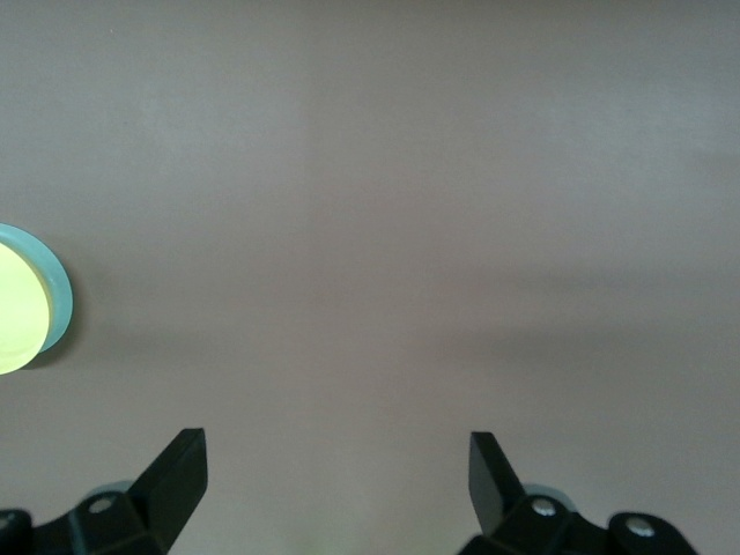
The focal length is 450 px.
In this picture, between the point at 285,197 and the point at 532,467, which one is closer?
the point at 285,197

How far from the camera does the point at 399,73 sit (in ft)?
1.705

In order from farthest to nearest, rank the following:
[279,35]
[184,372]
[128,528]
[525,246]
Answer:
[184,372]
[525,246]
[279,35]
[128,528]

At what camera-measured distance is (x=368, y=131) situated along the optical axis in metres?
0.534

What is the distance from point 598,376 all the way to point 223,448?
52.9cm

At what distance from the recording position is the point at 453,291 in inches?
22.72

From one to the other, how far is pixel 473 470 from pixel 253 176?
0.482m

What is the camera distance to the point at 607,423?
615 mm

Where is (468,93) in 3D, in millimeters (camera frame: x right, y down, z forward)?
(113, -219, 524)

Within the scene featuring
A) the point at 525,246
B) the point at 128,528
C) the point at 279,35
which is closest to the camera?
the point at 128,528

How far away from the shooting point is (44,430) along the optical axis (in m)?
0.631

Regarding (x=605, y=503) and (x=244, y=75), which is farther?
(x=605, y=503)

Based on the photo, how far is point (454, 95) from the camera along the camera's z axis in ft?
1.721

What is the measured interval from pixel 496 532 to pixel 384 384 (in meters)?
0.517

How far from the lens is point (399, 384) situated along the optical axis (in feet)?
1.992

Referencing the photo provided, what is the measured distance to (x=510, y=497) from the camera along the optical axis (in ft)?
0.371

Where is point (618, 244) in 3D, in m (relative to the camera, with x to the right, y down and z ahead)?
(0.309, -0.044, 0.561)

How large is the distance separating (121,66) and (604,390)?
73.6 cm

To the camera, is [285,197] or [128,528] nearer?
[128,528]

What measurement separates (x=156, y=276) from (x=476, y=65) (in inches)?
18.72

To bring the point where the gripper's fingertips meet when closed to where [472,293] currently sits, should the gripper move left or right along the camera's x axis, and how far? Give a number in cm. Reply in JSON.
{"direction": "right", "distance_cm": 13.9}

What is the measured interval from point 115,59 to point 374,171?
0.332 meters

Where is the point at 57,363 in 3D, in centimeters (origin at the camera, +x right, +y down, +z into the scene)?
(-43.4, 11.6, 60.9)

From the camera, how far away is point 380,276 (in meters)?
0.574

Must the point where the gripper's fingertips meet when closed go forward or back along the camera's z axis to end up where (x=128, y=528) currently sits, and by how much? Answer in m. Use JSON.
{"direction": "back", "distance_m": 0.064}

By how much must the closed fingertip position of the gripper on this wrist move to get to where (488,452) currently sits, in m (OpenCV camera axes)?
(0.044, -0.009, -0.034)

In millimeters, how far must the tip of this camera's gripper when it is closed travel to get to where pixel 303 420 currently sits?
485
